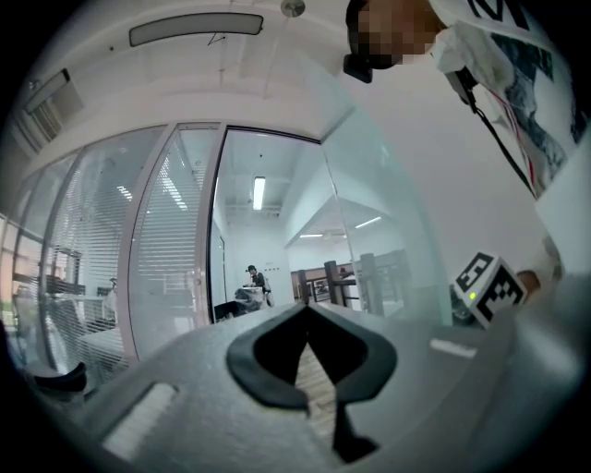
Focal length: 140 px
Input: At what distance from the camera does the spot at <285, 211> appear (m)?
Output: approximately 3.80 metres
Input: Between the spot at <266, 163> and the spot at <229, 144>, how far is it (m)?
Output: approximately 0.86 metres
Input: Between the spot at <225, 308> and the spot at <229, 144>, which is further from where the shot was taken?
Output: the spot at <229, 144>
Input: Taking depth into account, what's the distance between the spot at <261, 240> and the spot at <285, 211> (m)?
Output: approximately 1.14 metres
